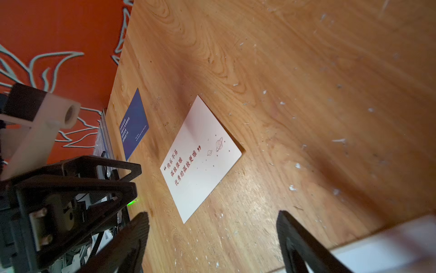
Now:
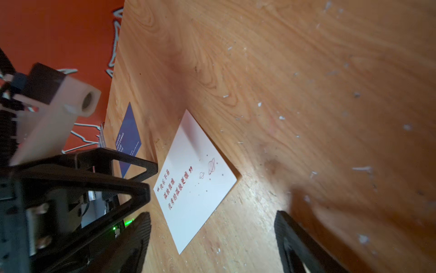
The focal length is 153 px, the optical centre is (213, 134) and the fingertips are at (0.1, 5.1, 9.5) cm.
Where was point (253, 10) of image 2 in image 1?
[263, 13]
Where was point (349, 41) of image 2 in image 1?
[336, 46]
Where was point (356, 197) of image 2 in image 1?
[333, 161]
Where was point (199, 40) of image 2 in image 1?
[213, 34]
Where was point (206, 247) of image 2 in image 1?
[210, 214]
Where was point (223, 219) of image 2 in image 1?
[227, 189]
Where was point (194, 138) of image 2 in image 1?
[203, 121]
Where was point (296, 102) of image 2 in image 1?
[294, 90]
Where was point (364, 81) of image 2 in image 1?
[345, 76]
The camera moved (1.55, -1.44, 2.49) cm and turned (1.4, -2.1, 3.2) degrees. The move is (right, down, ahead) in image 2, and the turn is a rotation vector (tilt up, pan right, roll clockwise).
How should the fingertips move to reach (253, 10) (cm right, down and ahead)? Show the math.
In image 1: (263, 13)
Lens distortion: small
Without the rotation = (263, 13) rotated by (-1.4, 2.1, -3.2) degrees = (262, 15)
Shift in x = 262 - 253 = 9 px, too small to triangulate
Depth ≈ 11.6 cm
Right of the camera ≈ 3.0 cm
Down from the camera ≈ -8.8 cm
From the fingertips = (right, down, depth) - fingertips = (3.0, -8.8, 11.6) - (0.1, 5.1, 9.5) = (2.9, -13.9, 2.1) cm
Is that point where the fingertips would close? no
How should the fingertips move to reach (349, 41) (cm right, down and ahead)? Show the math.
In image 1: (336, 46)
Lens distortion: small, but non-square pixels can throw off triangulation
Depth ≈ 7.9 cm
Right of the camera ≈ 7.0 cm
Down from the camera ≈ -4.4 cm
From the fingertips = (right, down, depth) - fingertips = (7.0, -4.4, 7.9) - (0.1, 5.1, 9.5) = (6.9, -9.5, -1.6) cm
Is that point where the fingertips would close? no
